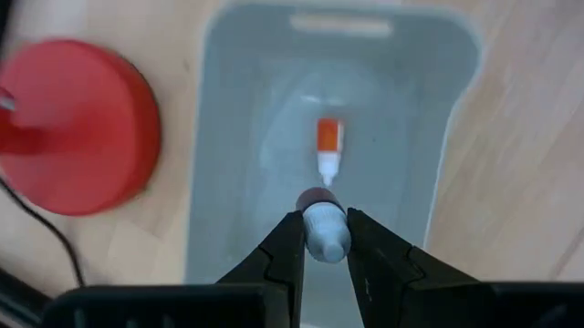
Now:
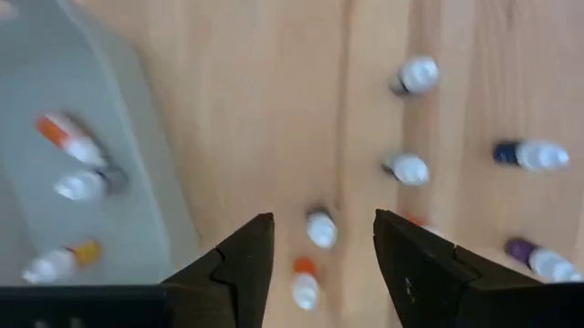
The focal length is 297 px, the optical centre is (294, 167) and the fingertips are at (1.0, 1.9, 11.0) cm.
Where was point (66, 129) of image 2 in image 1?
[338, 141]
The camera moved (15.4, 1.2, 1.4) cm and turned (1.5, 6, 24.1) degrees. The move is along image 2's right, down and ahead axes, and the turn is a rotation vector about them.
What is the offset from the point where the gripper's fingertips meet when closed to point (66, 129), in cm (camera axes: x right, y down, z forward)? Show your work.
In image 1: (338, 141)
Lens distortion: small
With the camera's turn undone = (338, 141) rotated by (-1.5, -6, -24.1) degrees = (295, 140)
Parallax in x = 295 - 66 = 229 px
Pixels from centre = 295 - 294 = 1 px
Depth = (focal length × move right - pixels from centre × move ahead) / parallax = (297 × 15.4 - 1 × 1.4) / 229 = (4573.8 - 1.4) / 229 = 4572.4 / 229 = 20.0 cm
Right of the camera ≈ -15.6 cm
Down from the camera ≈ -2.6 cm
From the fingertips = (right, down, depth) - fingertips = (-15.6, -2.6, 20.0) - (1.0, 1.9, 11.0) = (-16.6, -4.5, 9.0) cm
Would closing now pinch that exact spot? no
